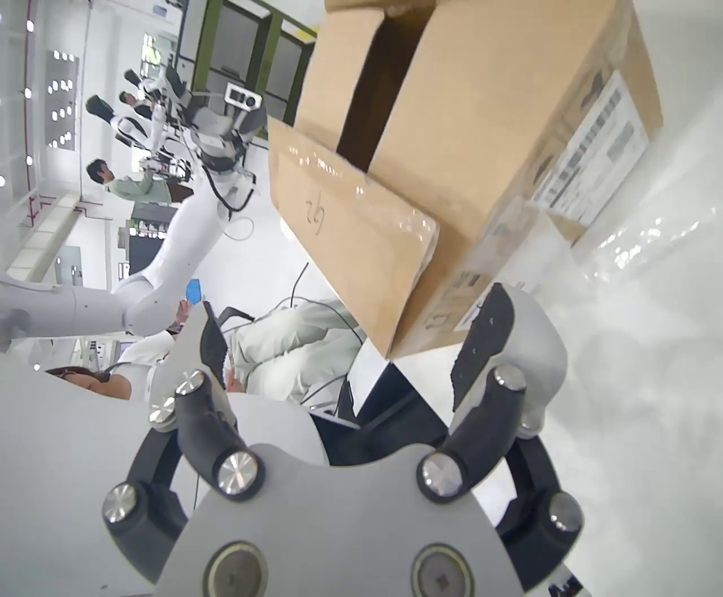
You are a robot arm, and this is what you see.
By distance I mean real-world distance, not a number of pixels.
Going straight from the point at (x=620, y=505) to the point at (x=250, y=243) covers 295 centimeters.
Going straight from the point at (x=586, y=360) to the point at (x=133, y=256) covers 643 centimeters.
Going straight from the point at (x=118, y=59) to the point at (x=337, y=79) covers 687 centimeters.
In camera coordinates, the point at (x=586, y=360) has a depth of 23 centimeters.
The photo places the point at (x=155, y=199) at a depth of 280 centimeters.
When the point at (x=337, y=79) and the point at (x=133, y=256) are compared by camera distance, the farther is the point at (x=133, y=256).
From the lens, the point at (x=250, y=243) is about 277 centimeters away.
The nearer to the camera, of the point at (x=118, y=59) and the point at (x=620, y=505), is the point at (x=620, y=505).
